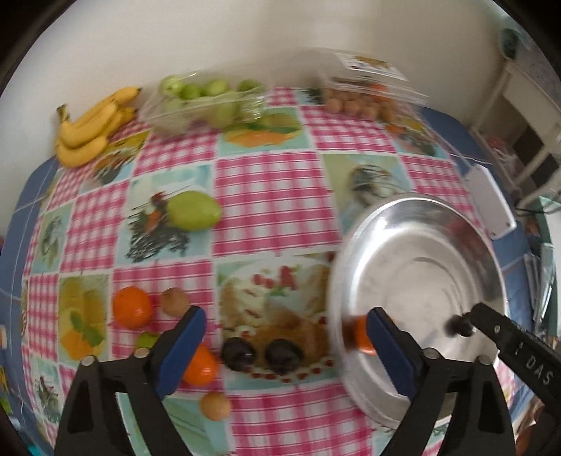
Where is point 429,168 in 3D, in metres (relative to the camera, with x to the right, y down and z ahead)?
(0.219, -0.119, 0.255)

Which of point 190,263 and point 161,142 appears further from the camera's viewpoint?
point 161,142

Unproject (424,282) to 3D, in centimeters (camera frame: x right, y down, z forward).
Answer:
(14.9, 3.8, 19.2)

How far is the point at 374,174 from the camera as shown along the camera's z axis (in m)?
0.241

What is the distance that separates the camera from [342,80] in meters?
0.215

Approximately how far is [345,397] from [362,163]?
10.28 inches

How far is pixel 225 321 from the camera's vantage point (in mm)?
174

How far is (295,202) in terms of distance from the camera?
221mm

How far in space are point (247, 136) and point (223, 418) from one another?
0.319 meters

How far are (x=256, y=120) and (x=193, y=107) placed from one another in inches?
3.44

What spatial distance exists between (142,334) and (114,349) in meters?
0.068

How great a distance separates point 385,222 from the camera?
0.196m

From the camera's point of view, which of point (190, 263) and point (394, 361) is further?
point (190, 263)

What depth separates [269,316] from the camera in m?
0.177

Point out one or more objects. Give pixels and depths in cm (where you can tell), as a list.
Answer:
- mandarin (361, 339)
- green pear (193, 216): 17.9 cm
- small tan fruit (215, 405): 12.8 cm
- kiwi (174, 301): 15.7 cm

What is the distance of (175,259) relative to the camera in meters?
0.193

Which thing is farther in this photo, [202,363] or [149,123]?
[149,123]

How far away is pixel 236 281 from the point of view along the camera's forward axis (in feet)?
0.615
